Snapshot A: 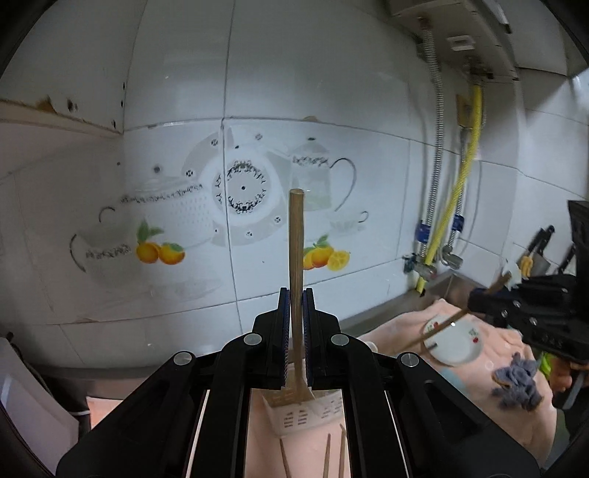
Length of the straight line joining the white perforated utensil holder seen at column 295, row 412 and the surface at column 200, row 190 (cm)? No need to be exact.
around 31 cm
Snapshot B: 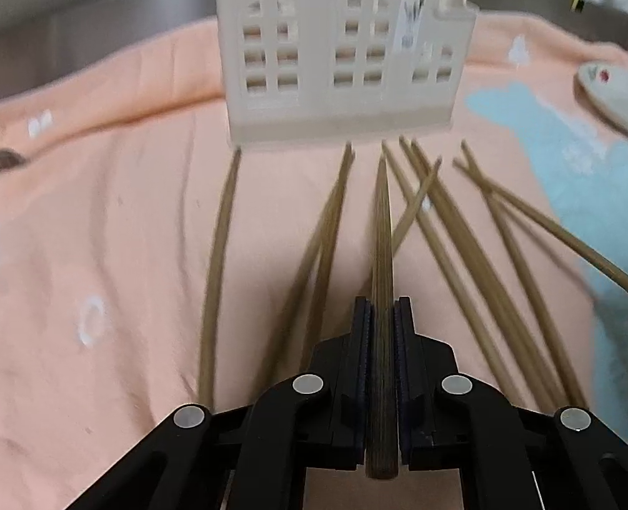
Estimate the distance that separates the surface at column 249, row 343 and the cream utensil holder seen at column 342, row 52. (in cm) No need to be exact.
around 19 cm
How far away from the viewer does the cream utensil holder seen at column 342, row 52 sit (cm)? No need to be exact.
around 23 cm
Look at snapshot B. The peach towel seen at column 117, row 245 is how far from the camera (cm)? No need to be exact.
around 22 cm
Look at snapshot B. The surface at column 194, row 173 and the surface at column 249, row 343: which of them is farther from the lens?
the surface at column 194, row 173
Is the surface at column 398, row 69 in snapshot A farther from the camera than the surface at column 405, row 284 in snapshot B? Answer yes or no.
yes
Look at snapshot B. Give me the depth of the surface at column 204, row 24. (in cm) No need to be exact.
around 29 cm
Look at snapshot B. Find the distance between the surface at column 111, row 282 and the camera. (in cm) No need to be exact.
around 20 cm
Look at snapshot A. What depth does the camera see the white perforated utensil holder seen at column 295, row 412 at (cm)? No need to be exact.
around 24 cm
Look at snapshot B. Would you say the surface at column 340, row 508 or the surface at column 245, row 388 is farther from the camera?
the surface at column 245, row 388
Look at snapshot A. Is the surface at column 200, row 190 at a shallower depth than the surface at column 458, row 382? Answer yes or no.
yes
